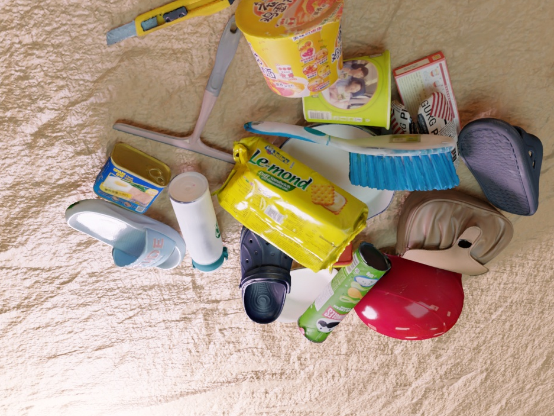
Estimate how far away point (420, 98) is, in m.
0.829
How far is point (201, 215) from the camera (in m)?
0.917
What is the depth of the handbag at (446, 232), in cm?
97.8
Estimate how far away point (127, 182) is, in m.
0.866
